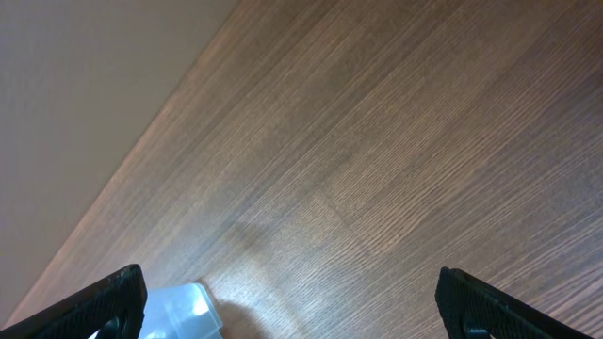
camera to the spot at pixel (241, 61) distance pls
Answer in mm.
around 435 millimeters

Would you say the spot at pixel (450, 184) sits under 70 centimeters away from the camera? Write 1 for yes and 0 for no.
1

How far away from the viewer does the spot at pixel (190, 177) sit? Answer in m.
around 0.448 meters

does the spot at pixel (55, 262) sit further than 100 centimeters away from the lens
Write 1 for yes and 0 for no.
0

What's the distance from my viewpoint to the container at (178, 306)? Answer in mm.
around 416 millimeters

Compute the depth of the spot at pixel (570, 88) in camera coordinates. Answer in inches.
around 10.6 inches

